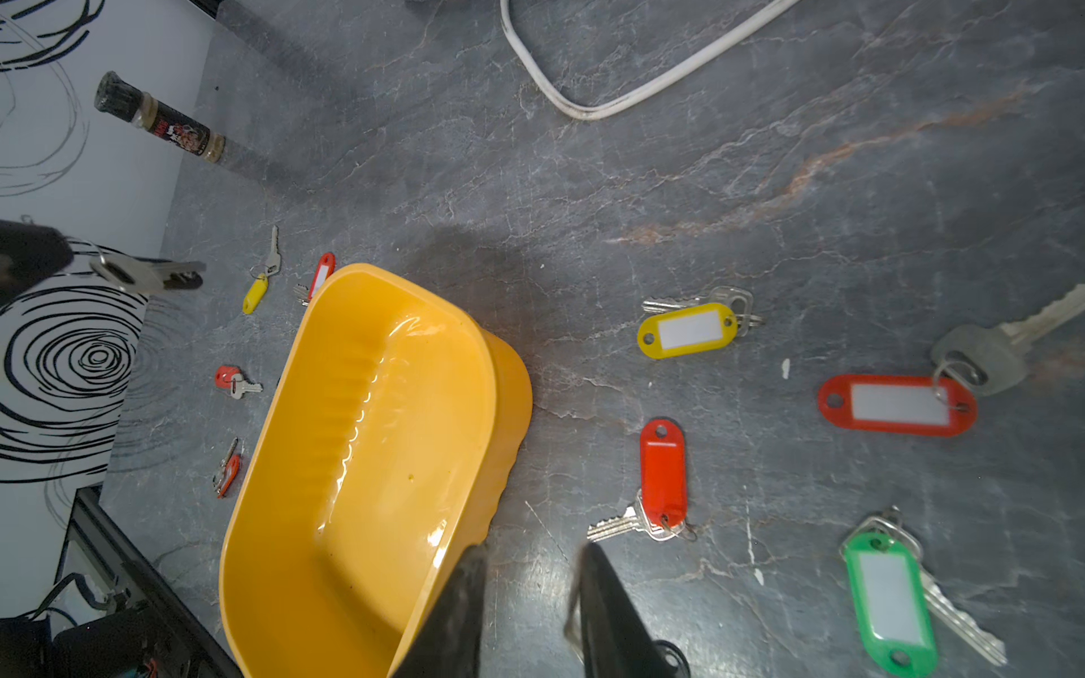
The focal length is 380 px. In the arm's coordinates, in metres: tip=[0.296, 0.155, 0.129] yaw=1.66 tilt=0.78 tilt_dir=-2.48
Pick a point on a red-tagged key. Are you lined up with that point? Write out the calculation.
Red-tagged key: at (661, 436)
Spot straight below the gripper: (641, 477)
Offset right in the picture ≈ 0.010 m
Offset up in the picture ≈ 0.019 m
Picture right, in the arm's axes = (cos(yaw), sin(yaw)) = (cos(1.66), sin(1.66)) = (-0.089, 0.996)
Picture up, in the arm's axes = (-sin(yaw), cos(yaw)) = (-0.996, -0.089)
Move = offset right × picture right + offset up × picture up = 0.010 × (-0.089, 0.996) + 0.019 × (-0.996, -0.089) = (-0.020, 0.008) m
New position = tip + move = (0.296, 0.155) + (-0.020, 0.008) = (0.276, 0.163) m
Length of the move = √((-0.020)² + 0.008²) = 0.022 m
Lined up (within 0.02 m)? 0.022 ≥ 0.02, so no
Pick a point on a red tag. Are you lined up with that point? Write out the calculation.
Red tag: at (860, 401)
Spot straight below the gripper: (641, 477)
Offset right in the picture ≈ 0.094 m
Offset up in the picture ≈ 0.036 m
Picture right, in the arm's axes = (cos(yaw), sin(yaw)) = (cos(1.66), sin(1.66)) = (-0.089, 0.996)
Picture up, in the arm's axes = (-sin(yaw), cos(yaw)) = (-0.996, -0.089)
Move = offset right × picture right + offset up × picture up = 0.094 × (-0.089, 0.996) + 0.036 × (-0.996, -0.089) = (-0.044, 0.090) m
New position = tip + move = (0.296, 0.155) + (-0.044, 0.090) = (0.252, 0.245) m
Length of the move = √((-0.044)² + 0.090²) = 0.100 m
Lined up (within 0.02 m)? 0.100 ≥ 0.02, so no
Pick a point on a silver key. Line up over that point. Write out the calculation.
Silver key: at (977, 354)
Spot straight below the gripper: (641, 477)
Offset right in the picture ≈ 0.131 m
Offset up in the picture ≈ 0.053 m
Picture right, in the arm's axes = (cos(yaw), sin(yaw)) = (cos(1.66), sin(1.66)) = (-0.089, 0.996)
Picture up, in the arm's axes = (-sin(yaw), cos(yaw)) = (-0.996, -0.089)
Move = offset right × picture right + offset up × picture up = 0.131 × (-0.089, 0.996) + 0.053 × (-0.996, -0.089) = (-0.064, 0.126) m
New position = tip + move = (0.296, 0.155) + (-0.064, 0.126) = (0.232, 0.281) m
Length of the move = √((-0.064)² + 0.126²) = 0.141 m
Lined up before moving (within 0.02 m)? 0.141 ≥ 0.02, so no
